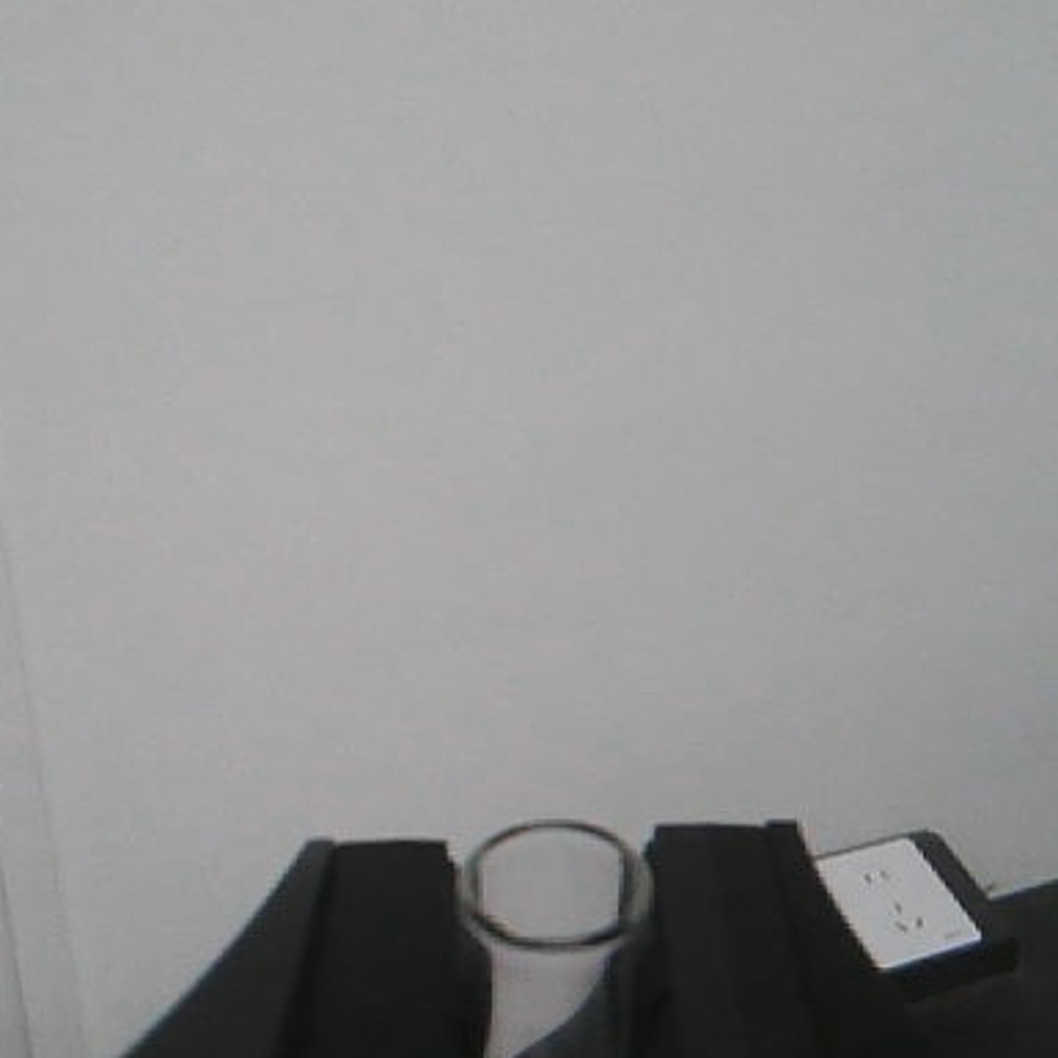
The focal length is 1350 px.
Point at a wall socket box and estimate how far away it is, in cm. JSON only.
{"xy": [913, 905], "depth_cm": 87.3}
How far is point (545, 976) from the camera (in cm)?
10.7
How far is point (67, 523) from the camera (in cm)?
68.1
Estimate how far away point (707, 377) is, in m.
0.823
